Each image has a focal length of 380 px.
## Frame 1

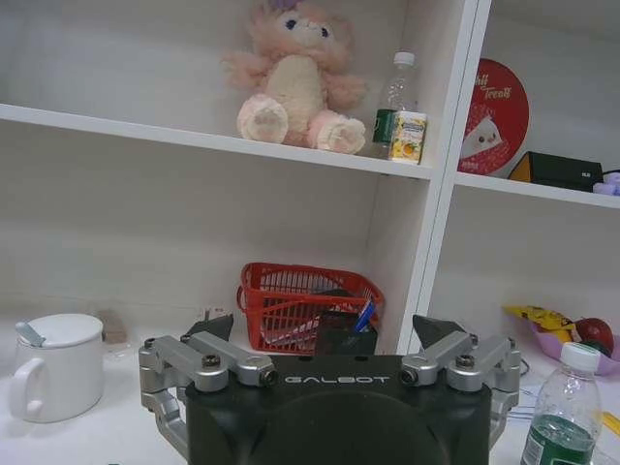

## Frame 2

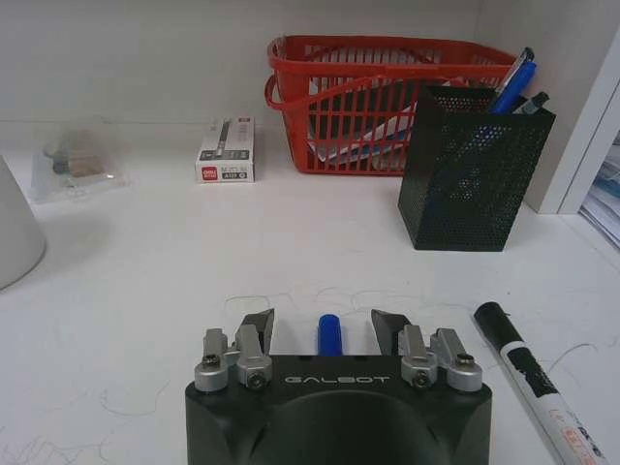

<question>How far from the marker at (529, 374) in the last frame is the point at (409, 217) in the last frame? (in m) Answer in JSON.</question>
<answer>{"estimate_m": 0.156}</answer>
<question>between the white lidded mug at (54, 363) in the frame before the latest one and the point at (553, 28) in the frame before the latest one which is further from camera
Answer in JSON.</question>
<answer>{"estimate": "point at (553, 28) in the frame before the latest one"}</answer>
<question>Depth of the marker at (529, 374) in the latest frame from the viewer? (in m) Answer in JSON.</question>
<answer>{"estimate_m": 0.193}</answer>
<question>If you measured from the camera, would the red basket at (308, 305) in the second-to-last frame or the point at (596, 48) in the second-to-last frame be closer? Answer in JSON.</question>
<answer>{"estimate": "red basket at (308, 305) in the second-to-last frame"}</answer>
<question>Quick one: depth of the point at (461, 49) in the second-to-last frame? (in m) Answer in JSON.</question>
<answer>{"estimate_m": 0.525}</answer>
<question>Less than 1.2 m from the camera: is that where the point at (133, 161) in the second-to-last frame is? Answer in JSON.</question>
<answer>{"estimate": true}</answer>
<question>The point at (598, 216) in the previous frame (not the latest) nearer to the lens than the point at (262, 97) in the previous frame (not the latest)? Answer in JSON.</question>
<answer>{"estimate": false}</answer>
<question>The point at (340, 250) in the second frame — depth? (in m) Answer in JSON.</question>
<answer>{"estimate_m": 0.301}</answer>
